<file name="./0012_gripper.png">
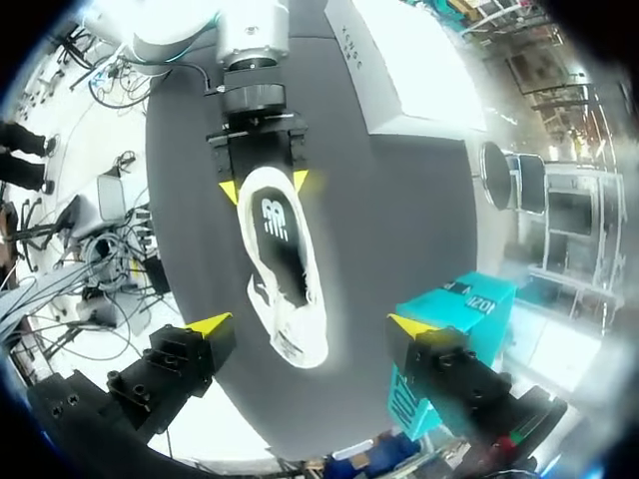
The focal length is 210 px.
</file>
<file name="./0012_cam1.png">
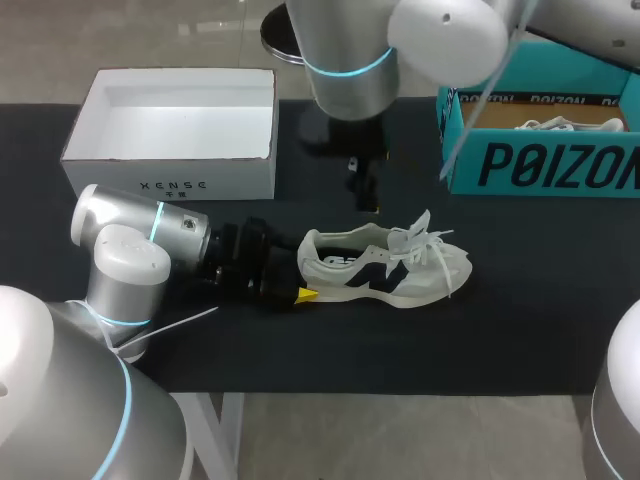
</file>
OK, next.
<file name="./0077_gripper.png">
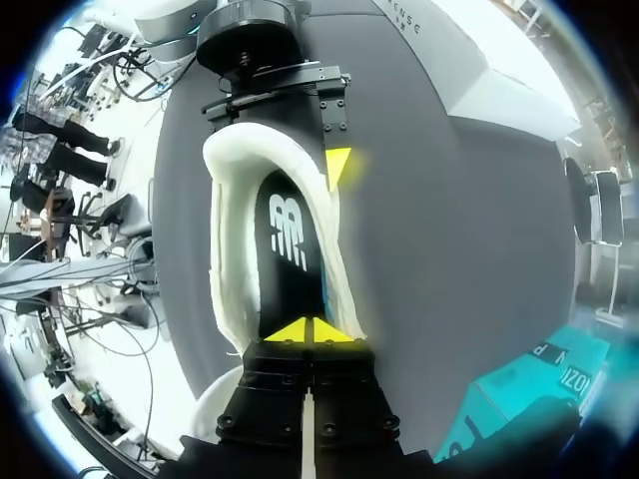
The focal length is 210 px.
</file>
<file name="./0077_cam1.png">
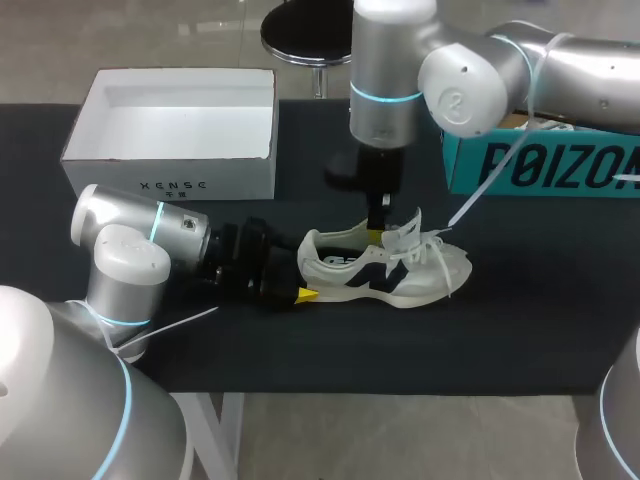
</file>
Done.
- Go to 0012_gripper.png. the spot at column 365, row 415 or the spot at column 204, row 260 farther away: spot at column 365, row 415
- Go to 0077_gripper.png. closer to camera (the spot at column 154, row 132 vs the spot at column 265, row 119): spot at column 265, row 119
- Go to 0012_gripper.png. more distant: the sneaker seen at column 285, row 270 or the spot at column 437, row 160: spot at column 437, row 160
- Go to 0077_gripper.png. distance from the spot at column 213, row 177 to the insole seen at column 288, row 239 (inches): 3.0
